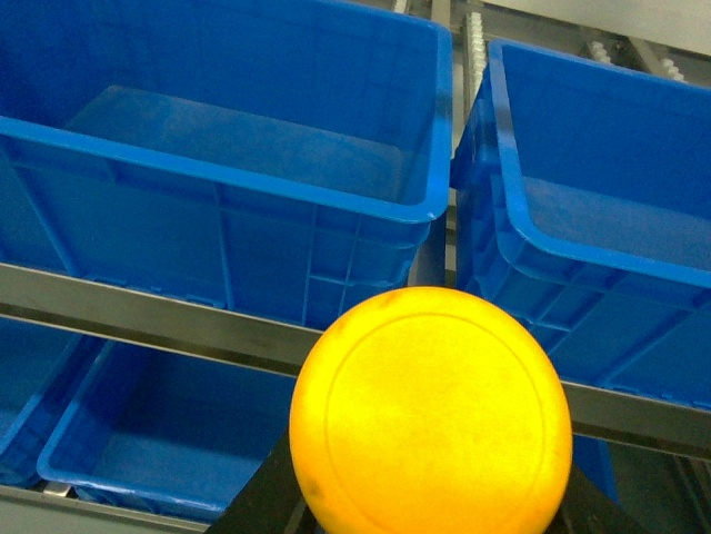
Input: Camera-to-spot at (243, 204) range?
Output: 27.7 cm
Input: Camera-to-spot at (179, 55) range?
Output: 52.7 cm
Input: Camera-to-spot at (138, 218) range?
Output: 30.3 cm
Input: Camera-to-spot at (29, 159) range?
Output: 27.6 cm
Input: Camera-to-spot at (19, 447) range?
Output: 65.8 cm
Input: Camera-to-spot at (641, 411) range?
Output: 39.3 cm
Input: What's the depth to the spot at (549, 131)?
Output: 53.4 cm
